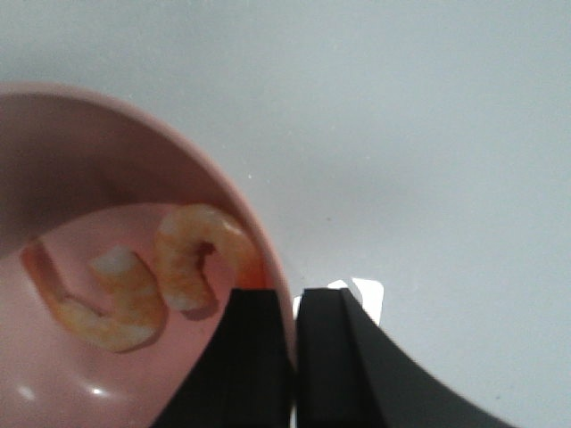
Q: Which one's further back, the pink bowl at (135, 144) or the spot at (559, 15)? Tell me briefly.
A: Probably the spot at (559, 15).
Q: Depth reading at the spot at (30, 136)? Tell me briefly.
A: Maybe 130 millimetres.
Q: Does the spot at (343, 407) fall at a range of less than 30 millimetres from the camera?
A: no
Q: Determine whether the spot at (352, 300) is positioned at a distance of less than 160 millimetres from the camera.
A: yes
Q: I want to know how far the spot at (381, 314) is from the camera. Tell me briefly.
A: 186 millimetres.
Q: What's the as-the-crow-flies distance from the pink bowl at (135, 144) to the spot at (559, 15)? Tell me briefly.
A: Around 170 millimetres, point to point.
